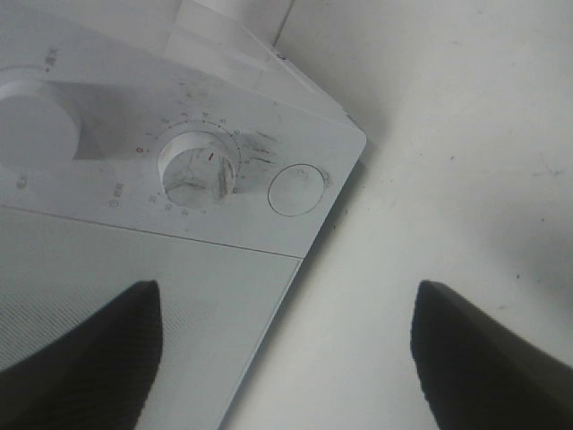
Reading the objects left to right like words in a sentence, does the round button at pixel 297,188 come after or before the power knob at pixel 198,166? after
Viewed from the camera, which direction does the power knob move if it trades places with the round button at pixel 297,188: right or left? right
